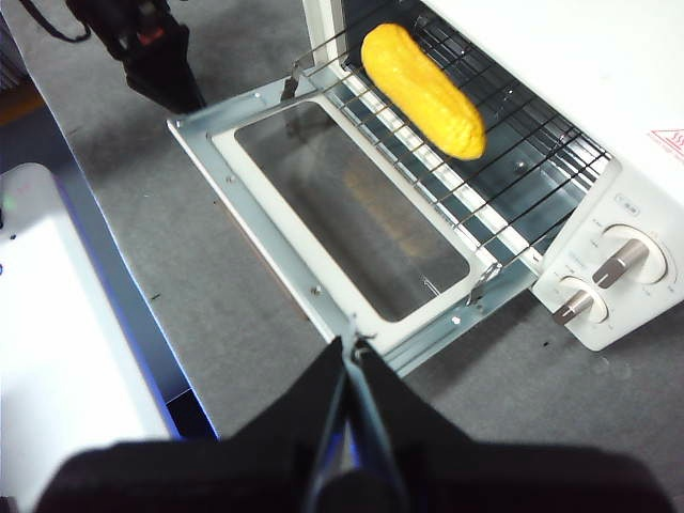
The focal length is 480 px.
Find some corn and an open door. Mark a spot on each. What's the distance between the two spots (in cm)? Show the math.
Corn: pixel (422, 90), depth ≈ 35.2 cm
Open door: pixel (267, 230), depth ≈ 34.6 cm
Difference across the image ≈ 15.2 cm
Depth difference = 35.2 - 34.6 = 0.6 cm
Total distance = √(difference across the image² + depth difference²) = √(15.2² + 0.6²) = 15.2 cm
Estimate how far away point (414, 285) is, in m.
0.405
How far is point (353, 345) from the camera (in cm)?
12.1
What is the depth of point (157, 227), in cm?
45.0
